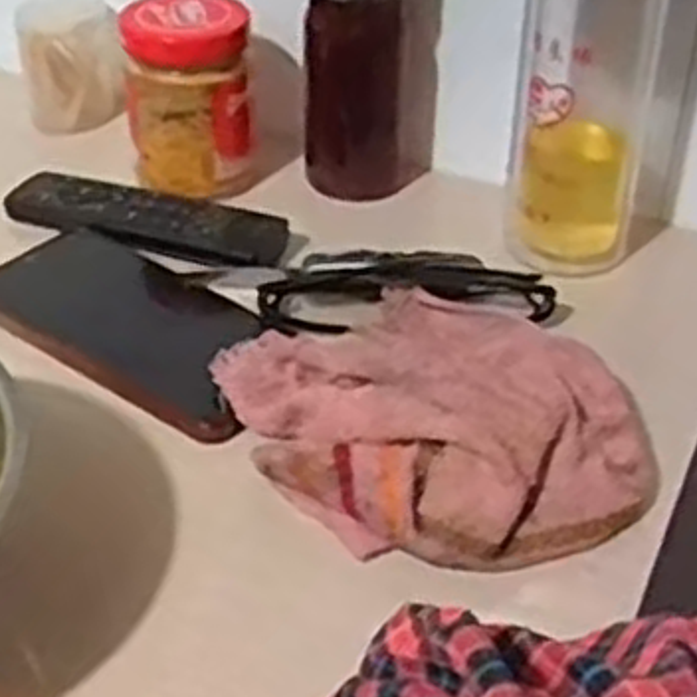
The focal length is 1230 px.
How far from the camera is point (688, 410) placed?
1.798ft

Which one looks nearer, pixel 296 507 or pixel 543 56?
pixel 296 507

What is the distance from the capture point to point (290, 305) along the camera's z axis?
581 millimetres

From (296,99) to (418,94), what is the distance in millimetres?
81

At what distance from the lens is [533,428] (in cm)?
46.8

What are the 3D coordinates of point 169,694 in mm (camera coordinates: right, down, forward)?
(-60, 115, 413)

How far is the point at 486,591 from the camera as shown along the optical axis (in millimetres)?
462

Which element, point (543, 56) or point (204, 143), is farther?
point (204, 143)

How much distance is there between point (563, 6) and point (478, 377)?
7.69 inches

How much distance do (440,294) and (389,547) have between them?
16.4cm

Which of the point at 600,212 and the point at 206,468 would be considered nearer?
the point at 206,468

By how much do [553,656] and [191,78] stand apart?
1.314 feet

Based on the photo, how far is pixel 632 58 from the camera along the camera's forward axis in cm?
59.6

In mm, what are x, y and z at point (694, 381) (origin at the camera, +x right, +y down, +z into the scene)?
(156, 15, 557)

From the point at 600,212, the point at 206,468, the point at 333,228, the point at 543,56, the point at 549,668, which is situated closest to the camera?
the point at 549,668

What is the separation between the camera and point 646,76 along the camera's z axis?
1.985 ft

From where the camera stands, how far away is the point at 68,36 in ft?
2.367

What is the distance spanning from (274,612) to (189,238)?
0.761 feet

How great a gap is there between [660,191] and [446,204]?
0.117 meters

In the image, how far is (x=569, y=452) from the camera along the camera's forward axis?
0.478m

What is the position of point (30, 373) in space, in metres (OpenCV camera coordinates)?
(-0.140, 0.011, 0.543)

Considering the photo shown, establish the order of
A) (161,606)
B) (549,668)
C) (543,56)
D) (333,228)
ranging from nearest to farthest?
(549,668) → (161,606) → (543,56) → (333,228)

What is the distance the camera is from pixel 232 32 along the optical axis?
638 mm
